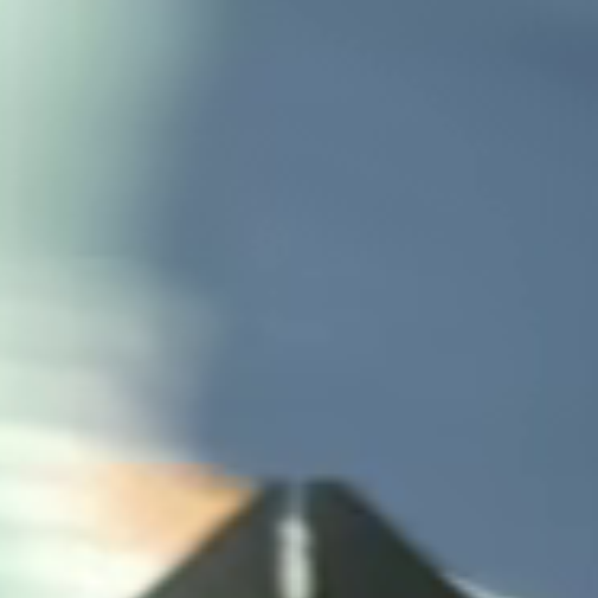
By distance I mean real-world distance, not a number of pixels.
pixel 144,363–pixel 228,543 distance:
27 centimetres
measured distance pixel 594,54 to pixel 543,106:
2 centimetres
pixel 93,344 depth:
44 centimetres
